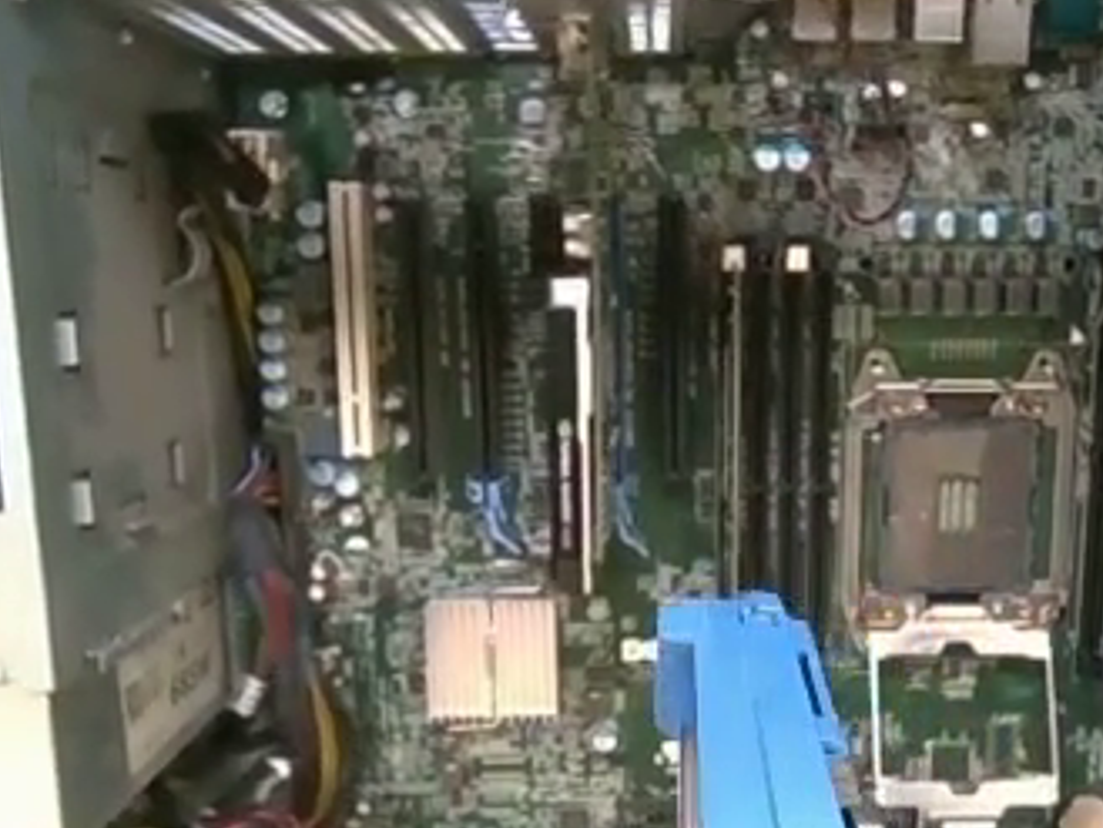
Query: What width must the gripper clear to close on the square chip at (957,477)?
a. 0.052 metres
b. 0.111 metres
c. 0.239 metres
d. 0.513 metres
Result: a
Query: Give the depth of the motherboard at (839,326) relative to the camera.
a. 0.283 metres
b. 0.438 metres
Result: b
